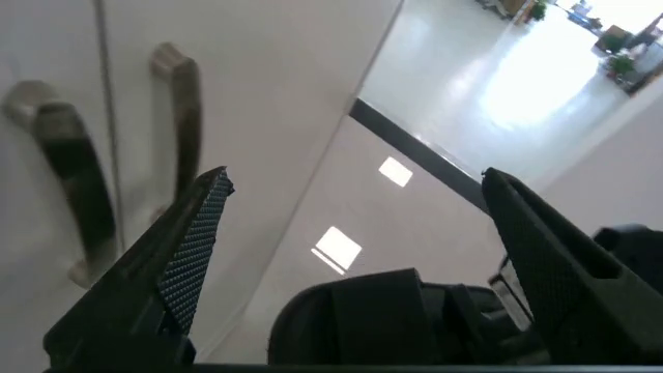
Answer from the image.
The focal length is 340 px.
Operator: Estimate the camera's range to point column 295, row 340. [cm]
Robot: 26.5
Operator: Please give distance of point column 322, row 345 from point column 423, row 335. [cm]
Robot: 7.8
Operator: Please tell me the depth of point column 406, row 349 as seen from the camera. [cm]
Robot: 24.8
